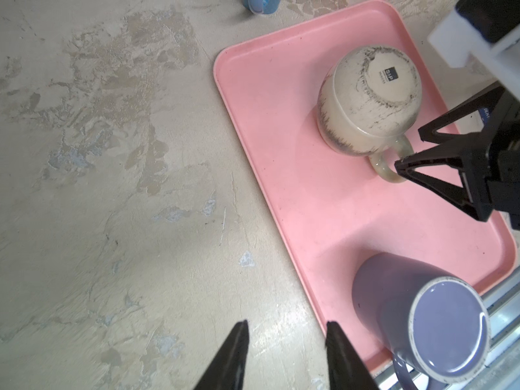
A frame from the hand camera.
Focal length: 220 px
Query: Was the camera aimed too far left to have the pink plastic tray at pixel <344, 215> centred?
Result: yes
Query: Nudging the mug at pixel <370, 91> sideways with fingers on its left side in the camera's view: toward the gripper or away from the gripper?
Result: away from the gripper
